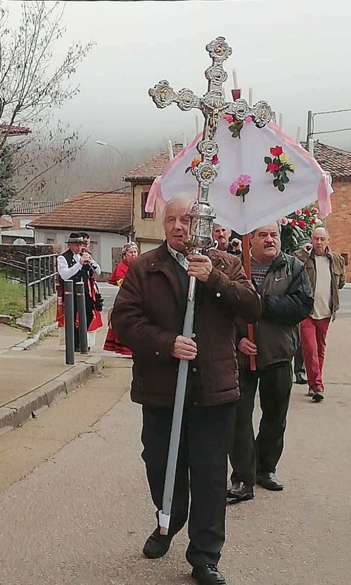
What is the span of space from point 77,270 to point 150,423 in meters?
7.09

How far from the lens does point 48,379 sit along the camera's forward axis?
8.62 m

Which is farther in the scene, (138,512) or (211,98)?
(138,512)

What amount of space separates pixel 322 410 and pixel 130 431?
225 centimetres

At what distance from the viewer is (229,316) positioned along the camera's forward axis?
3850 millimetres

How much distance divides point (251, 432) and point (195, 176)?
6.17 feet

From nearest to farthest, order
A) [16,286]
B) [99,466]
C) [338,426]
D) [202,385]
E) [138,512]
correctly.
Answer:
[202,385] < [138,512] < [99,466] < [338,426] < [16,286]

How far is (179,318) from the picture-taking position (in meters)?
3.79

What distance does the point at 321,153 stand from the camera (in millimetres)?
47875

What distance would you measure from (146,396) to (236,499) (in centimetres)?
151

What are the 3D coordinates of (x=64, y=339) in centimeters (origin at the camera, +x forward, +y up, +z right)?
(1145, -70, -166)

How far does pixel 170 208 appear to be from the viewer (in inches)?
154

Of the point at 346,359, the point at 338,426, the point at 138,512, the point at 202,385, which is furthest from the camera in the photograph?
the point at 346,359

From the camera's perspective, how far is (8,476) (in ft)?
18.2

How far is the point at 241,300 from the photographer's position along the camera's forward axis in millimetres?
3752

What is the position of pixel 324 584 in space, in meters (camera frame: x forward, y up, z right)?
(3.77, -1.44, 0.73)

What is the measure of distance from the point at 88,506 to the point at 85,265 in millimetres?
6348

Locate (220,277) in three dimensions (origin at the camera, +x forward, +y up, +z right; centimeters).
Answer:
(371, 7, 22)

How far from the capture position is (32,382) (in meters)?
8.32

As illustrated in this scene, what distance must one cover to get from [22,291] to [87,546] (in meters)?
14.8

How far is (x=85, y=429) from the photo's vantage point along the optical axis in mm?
7070

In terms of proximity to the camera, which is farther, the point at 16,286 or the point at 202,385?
the point at 16,286

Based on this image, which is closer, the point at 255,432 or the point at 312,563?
the point at 312,563
